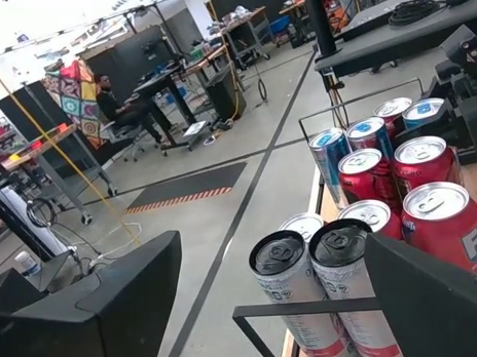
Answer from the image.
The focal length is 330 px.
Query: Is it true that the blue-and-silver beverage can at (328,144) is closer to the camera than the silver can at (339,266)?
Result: no
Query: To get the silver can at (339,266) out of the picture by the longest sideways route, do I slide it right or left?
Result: left
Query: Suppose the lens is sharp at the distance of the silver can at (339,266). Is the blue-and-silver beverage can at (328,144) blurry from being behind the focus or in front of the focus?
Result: behind the focus
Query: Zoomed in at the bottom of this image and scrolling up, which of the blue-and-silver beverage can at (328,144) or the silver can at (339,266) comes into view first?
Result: the silver can
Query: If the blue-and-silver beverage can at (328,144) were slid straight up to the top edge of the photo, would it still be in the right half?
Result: yes
